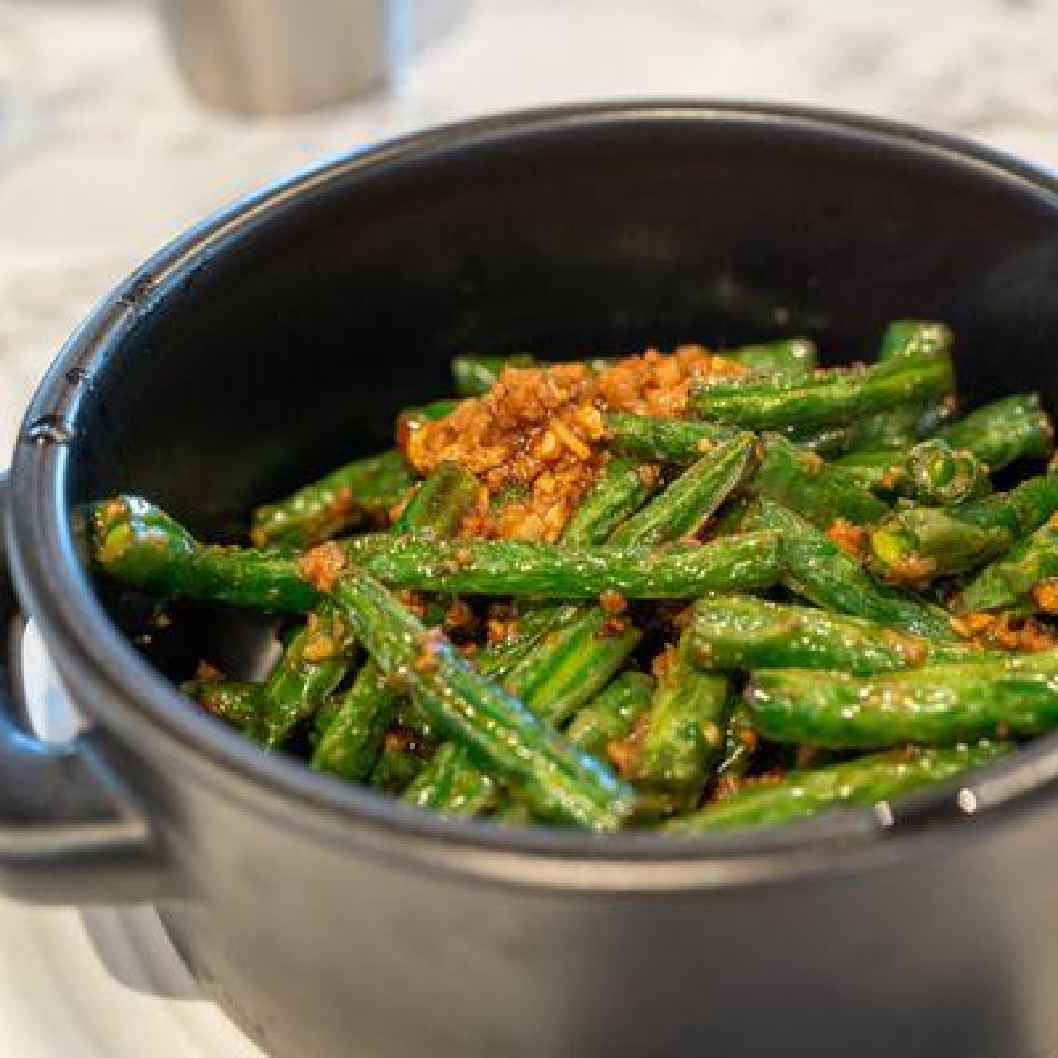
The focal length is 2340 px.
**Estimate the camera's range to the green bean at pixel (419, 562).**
Looks like 341 mm.

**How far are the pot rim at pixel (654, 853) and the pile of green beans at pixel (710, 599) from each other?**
About 75 mm.

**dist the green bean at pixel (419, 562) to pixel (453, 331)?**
Around 63 mm.

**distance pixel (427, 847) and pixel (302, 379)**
134 mm

